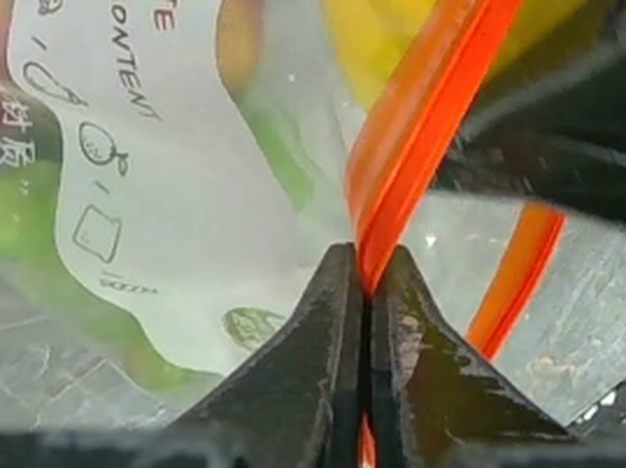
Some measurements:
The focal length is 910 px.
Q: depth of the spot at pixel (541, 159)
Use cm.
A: Maybe 18.3 cm.
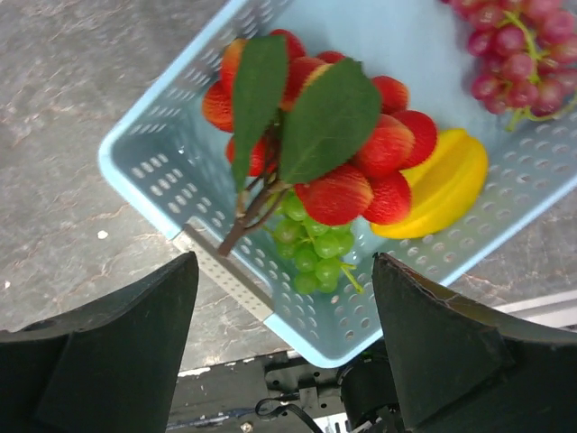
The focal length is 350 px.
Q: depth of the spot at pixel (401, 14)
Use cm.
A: Maybe 25.3 cm.
